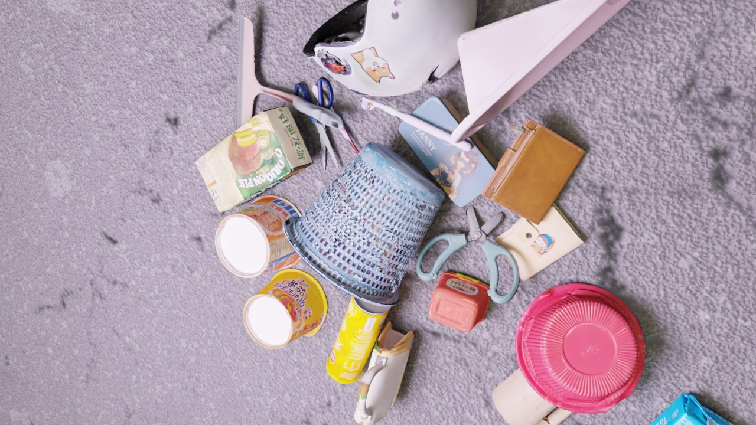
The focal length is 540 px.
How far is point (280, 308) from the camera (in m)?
0.982
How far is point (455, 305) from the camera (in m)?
0.861
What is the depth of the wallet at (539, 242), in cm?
85.4
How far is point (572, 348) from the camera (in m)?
0.766
